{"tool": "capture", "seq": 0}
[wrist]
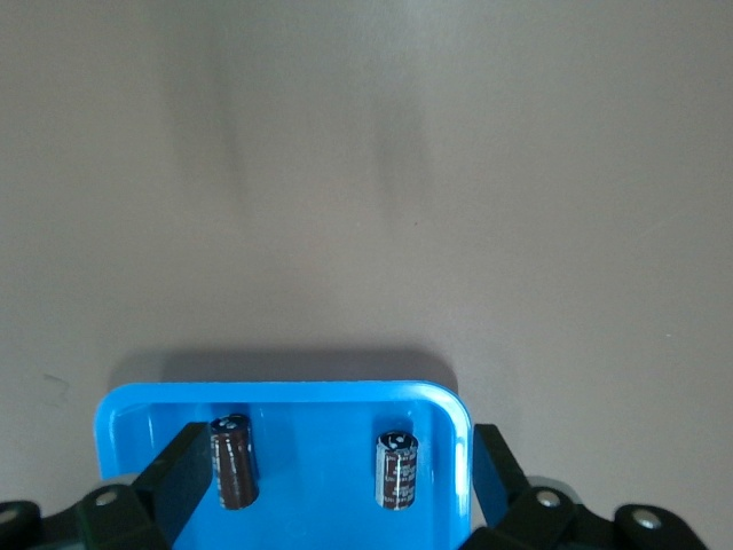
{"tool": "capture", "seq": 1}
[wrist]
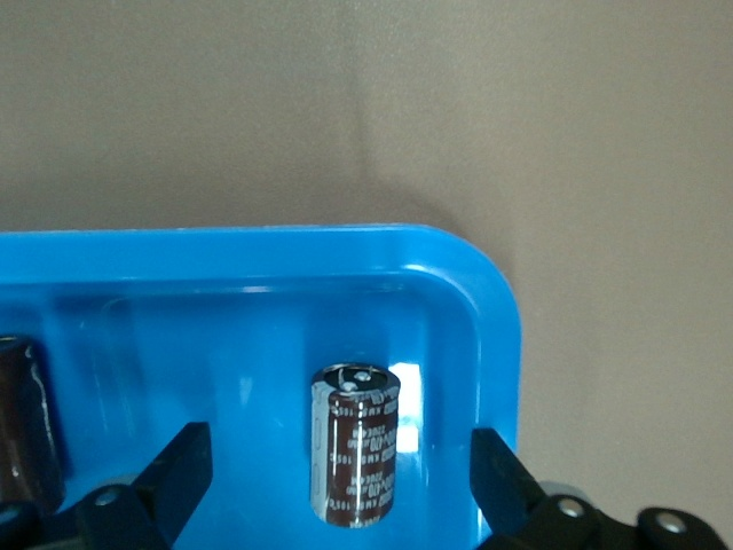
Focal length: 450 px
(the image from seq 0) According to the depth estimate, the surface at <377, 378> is 32.6 cm from the camera.
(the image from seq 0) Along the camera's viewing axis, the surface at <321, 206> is 30.4 cm out.
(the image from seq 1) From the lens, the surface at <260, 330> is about 15.9 cm away.
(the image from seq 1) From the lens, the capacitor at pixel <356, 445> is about 13.6 cm away.
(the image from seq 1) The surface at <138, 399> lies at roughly 16.1 cm from the camera.
